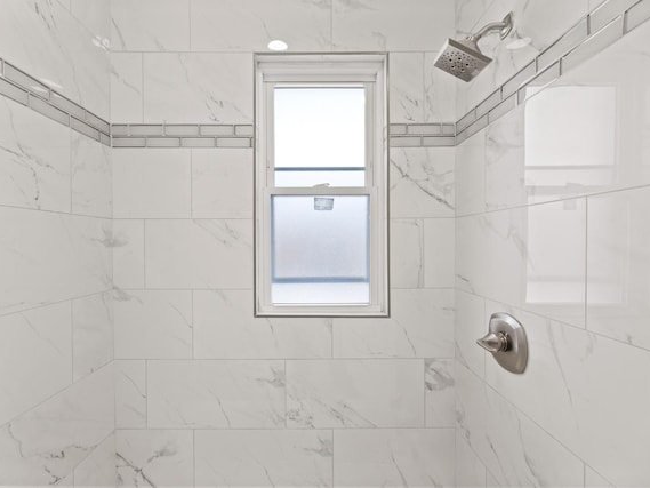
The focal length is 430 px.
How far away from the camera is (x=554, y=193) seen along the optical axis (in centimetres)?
104

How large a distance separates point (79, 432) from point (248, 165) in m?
1.15

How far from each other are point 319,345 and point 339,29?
129cm

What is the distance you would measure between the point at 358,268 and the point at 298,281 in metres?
0.27

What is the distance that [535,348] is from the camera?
114 centimetres

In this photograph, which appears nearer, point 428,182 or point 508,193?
point 508,193

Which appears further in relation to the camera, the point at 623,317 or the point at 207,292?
the point at 207,292

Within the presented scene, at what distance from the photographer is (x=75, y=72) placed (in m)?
1.45

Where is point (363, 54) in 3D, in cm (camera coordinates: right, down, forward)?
(16, -78, 175)

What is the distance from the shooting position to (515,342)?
3.97 feet

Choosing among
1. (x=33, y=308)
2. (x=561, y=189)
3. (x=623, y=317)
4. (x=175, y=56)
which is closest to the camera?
(x=623, y=317)

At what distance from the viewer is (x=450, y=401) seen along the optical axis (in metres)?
1.76

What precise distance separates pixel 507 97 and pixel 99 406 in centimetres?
178

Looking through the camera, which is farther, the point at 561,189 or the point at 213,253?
the point at 213,253

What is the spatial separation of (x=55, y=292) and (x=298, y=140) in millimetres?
1105

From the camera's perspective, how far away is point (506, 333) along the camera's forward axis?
1.26 m

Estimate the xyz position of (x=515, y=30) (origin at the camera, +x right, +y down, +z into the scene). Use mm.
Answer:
(547, -613, 1235)

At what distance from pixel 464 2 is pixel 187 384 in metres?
1.87

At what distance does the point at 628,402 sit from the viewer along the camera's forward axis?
2.64 ft

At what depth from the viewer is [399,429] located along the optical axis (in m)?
1.76

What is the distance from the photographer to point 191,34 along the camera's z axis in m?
1.71

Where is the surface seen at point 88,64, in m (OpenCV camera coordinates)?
(-0.86, -0.65, 1.53)

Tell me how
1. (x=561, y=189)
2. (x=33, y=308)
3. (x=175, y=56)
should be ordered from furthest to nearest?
(x=175, y=56) > (x=33, y=308) > (x=561, y=189)
